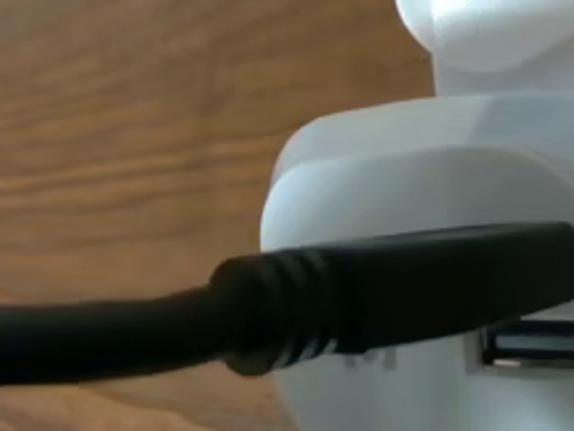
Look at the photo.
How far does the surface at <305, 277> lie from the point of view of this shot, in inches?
2.1

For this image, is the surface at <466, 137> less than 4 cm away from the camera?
No.

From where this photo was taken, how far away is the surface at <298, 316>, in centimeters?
5.2

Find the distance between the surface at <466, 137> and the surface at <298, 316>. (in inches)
1.6

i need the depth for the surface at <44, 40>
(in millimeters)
249

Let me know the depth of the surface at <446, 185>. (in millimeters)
82

